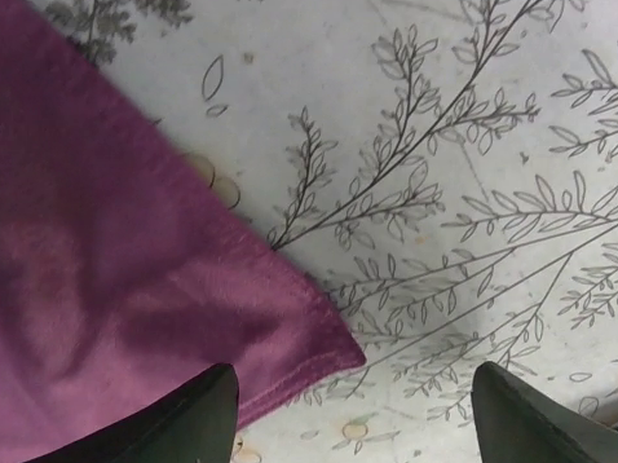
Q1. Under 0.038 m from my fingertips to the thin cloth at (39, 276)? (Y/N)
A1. N

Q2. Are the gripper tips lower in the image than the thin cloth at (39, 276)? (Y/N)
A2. Y

